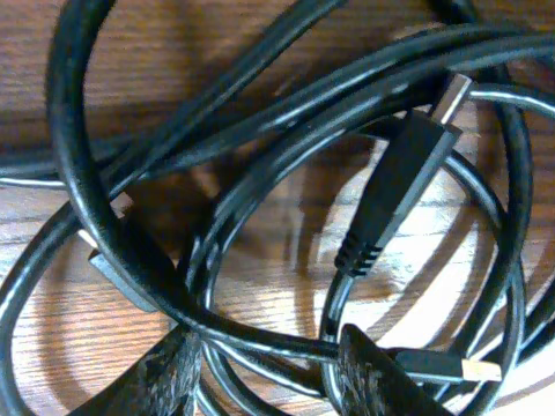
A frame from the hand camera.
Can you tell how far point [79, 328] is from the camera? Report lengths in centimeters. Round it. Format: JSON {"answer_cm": 10}
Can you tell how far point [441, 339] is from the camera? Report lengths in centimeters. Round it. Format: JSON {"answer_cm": 14}
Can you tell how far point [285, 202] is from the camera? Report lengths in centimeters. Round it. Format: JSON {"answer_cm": 10}
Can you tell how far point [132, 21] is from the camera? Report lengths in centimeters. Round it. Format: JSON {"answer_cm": 8}
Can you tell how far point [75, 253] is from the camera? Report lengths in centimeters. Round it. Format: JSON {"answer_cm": 10}
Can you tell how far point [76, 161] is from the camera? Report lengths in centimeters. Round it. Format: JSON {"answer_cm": 7}
